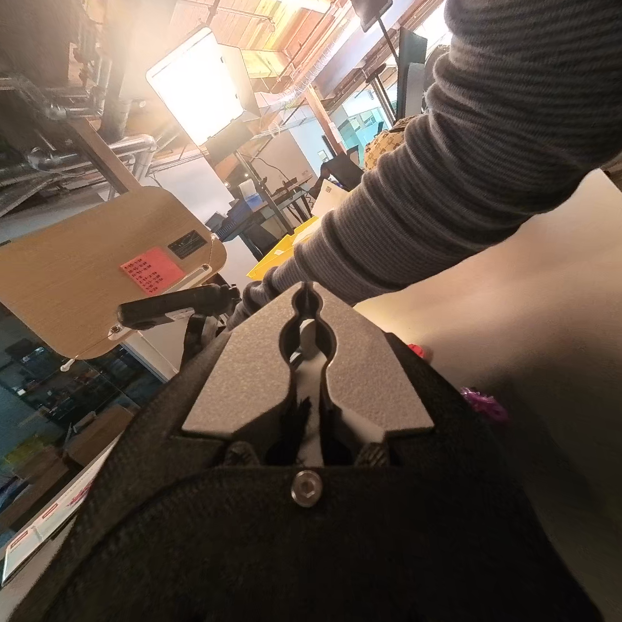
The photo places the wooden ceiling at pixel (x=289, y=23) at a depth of 457.9 centimeters.
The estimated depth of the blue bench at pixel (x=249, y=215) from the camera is 234.4 centimeters.
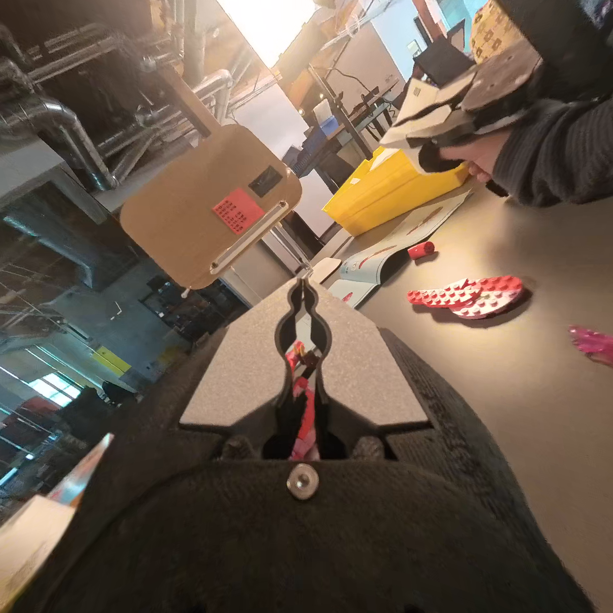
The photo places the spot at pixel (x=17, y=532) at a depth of 18.5 centimeters.
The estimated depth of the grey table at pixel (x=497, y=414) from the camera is 13.0 centimeters.
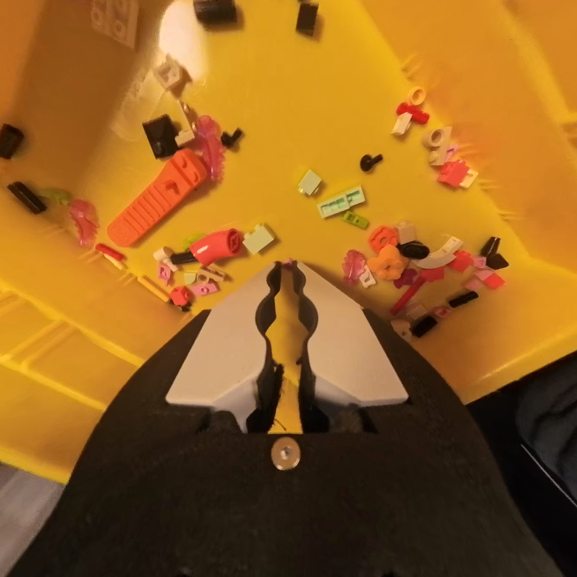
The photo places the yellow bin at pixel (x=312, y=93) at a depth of 11.5 centimeters.
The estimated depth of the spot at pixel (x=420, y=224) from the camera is 14.2 centimeters.
